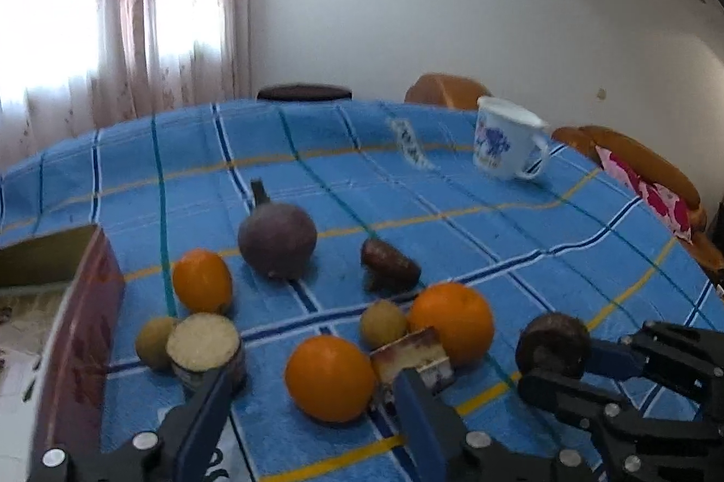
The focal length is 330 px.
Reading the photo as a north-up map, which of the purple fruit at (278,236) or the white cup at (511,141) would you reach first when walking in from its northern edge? The white cup
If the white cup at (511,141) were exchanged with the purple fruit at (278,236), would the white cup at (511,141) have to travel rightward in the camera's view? No
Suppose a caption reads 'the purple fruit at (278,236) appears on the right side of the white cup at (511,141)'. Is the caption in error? Yes
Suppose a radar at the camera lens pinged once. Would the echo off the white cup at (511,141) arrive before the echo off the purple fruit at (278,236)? No
